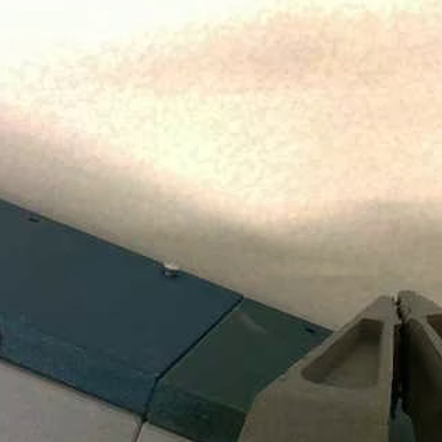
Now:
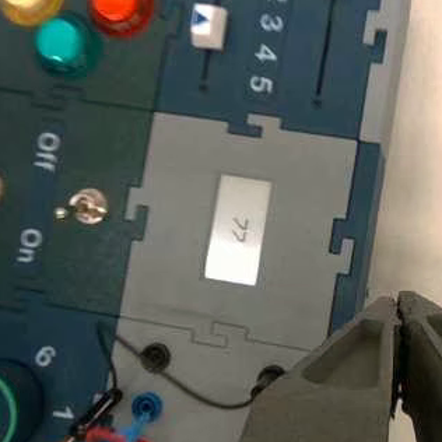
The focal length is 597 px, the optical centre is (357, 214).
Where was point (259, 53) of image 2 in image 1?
out of view
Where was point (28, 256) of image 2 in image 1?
out of view
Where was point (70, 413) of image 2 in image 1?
out of view
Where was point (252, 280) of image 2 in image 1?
out of view
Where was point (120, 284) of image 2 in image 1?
out of view
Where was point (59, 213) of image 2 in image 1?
out of view
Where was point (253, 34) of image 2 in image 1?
out of view
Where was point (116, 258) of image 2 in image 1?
out of view
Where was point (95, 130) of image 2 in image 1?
out of view
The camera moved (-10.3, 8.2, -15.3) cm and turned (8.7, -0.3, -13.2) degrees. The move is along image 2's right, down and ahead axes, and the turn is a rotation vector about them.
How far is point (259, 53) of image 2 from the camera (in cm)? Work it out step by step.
Same point in image 1: out of view, so can't triangulate
Depth by eye ≈ 28.1 cm
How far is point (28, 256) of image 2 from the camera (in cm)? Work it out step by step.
Same point in image 1: out of view, so can't triangulate
Depth by eye ≈ 28.4 cm
